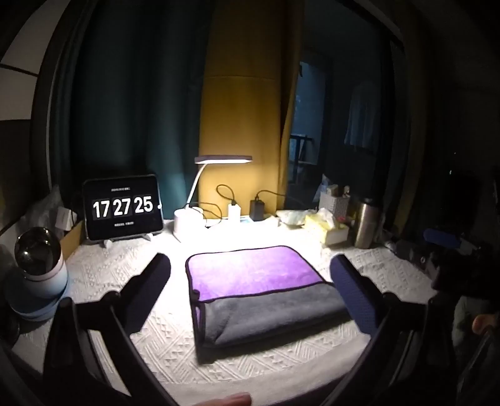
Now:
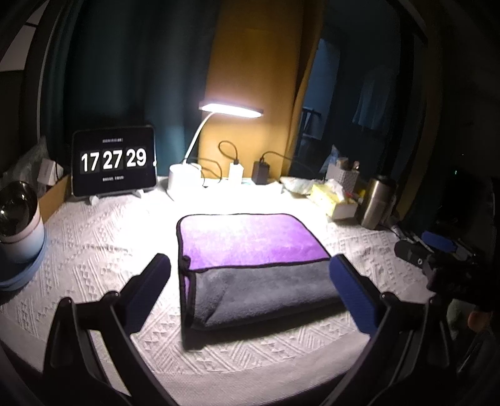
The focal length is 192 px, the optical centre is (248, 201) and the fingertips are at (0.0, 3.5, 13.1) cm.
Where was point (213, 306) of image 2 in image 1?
[220, 328]
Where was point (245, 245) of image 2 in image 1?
[246, 277]
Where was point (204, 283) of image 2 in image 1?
[212, 311]
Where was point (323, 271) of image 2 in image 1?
[317, 293]
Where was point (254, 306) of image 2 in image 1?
[254, 326]
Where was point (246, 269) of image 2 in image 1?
[247, 297]
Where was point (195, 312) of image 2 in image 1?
[206, 333]
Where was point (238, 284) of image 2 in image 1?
[241, 310]
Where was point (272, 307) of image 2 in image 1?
[270, 326]
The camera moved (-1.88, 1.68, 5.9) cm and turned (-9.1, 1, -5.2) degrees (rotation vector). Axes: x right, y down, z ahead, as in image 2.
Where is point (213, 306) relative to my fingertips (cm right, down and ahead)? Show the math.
Match in image 1: (220, 328)
Lens distortion: too large to triangulate
Depth by eye ≈ 21.8 cm
Right of the camera ≈ -4.5 cm
Down from the camera ≈ 13.5 cm
Offset = (right, down, depth) − fingertips = (-4.5, 13.5, 21.8) − (0.0, 3.5, 13.1) = (-4.5, 10.0, 8.7) cm
Would closing now pinch that exact spot? no
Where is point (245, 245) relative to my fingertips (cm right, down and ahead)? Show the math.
Match in image 1: (246, 277)
Lens distortion: small
With the camera's turn undone = (246, 277) rotated by (9.1, -1, 5.2) degrees = (238, 243)
Shift in x = 238 − 245 = -7 px, too small to triangulate
Depth by eye ≈ 36.8 cm
Right of the camera = (x − centre x) × depth / focal length = (245 − 248) × 36.8 / 192 = -0.6 cm
Down from the camera = (y − centre y) × depth / focal length = (245 − 201) × 36.8 / 192 = 8.4 cm
Offset = (right, down, depth) − fingertips = (-0.6, 8.4, 36.8) − (0.0, 3.5, 13.1) = (-0.6, 4.9, 23.7) cm
Would closing now pinch that exact spot? no
